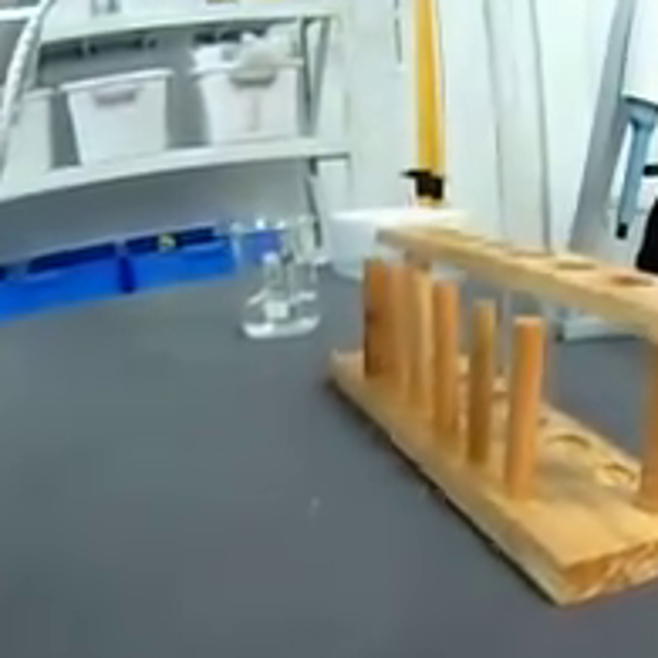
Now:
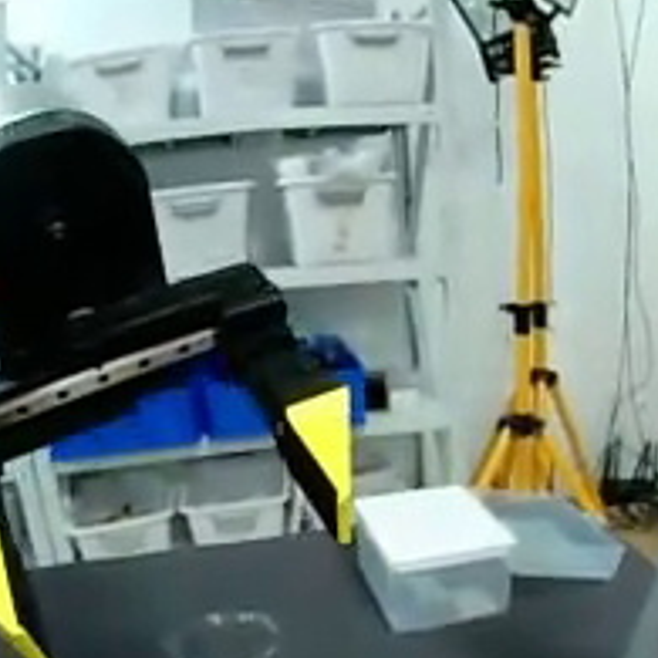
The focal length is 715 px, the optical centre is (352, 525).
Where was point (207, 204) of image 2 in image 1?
[127, 91]
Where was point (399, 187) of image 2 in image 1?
[304, 75]
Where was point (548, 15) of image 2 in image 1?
out of view
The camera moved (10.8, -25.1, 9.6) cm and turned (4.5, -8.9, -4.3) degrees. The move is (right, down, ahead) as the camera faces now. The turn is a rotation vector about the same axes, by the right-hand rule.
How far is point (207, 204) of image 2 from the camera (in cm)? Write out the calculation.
In image 1: (127, 91)
Lens distortion: too large to triangulate
Depth ≈ 161.7 cm
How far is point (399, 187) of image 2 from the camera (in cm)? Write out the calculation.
In image 1: (304, 75)
Lens distortion: too large to triangulate
Depth ≈ 208.3 cm
